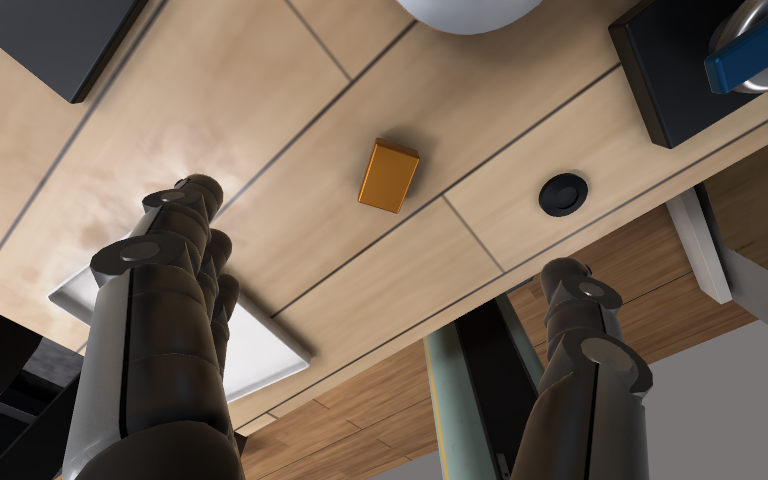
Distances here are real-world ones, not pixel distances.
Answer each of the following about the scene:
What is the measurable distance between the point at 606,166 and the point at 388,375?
4.899ft

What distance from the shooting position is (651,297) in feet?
4.210

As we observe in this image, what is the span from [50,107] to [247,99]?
0.132 meters

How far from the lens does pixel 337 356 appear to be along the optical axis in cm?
33.6

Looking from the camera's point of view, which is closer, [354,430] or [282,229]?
[282,229]

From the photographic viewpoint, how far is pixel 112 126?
21.4cm

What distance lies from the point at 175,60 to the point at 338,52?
102mm

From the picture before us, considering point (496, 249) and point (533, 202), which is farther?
point (496, 249)

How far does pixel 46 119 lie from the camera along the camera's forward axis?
0.212 meters

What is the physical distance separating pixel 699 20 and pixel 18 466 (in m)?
1.377

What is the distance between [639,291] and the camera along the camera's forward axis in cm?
126.6

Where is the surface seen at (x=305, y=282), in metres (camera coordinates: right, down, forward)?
(-0.071, 0.039, 0.285)

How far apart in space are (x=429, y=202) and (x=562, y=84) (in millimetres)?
115

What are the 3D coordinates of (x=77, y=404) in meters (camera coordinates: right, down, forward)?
(-0.041, 0.022, 0.042)

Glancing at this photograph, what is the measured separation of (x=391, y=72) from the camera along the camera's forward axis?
198 mm

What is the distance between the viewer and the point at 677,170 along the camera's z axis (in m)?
0.232

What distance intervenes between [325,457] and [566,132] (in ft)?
7.499

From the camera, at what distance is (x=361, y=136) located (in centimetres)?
21.9

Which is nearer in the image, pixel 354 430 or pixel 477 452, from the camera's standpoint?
pixel 477 452

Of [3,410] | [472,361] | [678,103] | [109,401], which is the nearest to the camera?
[109,401]

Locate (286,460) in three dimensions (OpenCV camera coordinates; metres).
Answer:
(-0.609, 1.377, 1.956)

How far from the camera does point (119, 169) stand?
0.230 metres

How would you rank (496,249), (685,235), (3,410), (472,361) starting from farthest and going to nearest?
(3,410)
(685,235)
(472,361)
(496,249)
